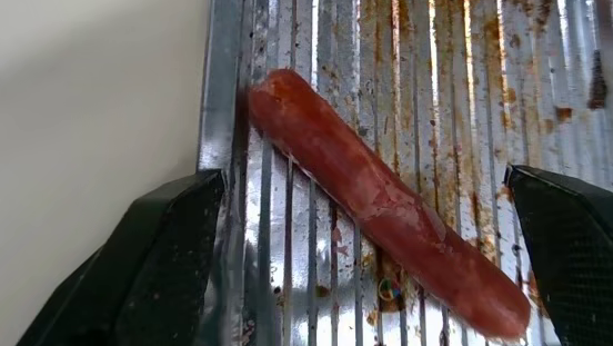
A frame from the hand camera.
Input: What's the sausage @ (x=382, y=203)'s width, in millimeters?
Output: 17 mm
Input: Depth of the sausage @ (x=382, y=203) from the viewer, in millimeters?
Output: 117 mm
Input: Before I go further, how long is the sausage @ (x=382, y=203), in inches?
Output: 4.0 in
